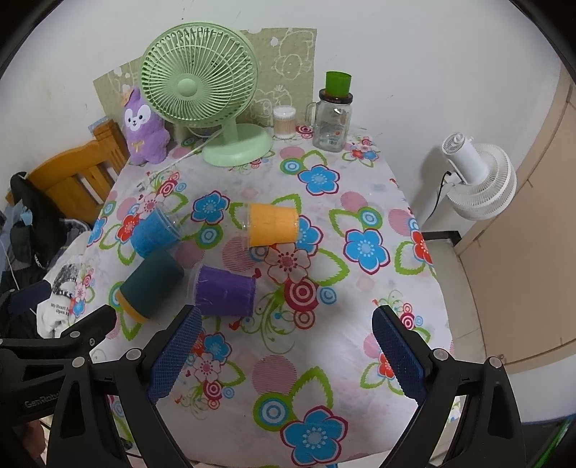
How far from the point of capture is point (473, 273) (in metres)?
1.004

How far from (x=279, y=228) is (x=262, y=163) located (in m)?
0.221

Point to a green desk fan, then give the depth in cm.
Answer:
(216,104), 29.9 cm

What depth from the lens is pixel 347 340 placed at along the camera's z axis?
0.274 m

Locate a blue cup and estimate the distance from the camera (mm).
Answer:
(154, 233), 305 mm

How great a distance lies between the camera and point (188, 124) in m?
0.352

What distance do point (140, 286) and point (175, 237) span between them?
102 millimetres

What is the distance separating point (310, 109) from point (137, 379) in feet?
2.075

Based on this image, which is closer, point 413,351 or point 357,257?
point 413,351

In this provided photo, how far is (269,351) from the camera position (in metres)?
0.269

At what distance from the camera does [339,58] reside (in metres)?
0.385

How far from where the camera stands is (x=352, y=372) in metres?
0.251

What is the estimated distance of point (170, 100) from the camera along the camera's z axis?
10.96 inches

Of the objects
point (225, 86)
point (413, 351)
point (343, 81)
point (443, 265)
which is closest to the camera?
point (413, 351)

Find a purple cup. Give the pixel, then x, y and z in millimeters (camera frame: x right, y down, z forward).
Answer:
(225, 292), at (-72, 54, 252)

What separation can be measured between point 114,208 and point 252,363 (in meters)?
0.467

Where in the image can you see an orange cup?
[274, 225]

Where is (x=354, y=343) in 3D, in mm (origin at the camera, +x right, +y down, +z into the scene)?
(92, 133, 271)

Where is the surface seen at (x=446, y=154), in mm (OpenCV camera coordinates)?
(469, -270, 484)

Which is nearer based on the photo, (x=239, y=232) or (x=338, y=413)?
(x=338, y=413)

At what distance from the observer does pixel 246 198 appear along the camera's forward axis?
1.335 ft
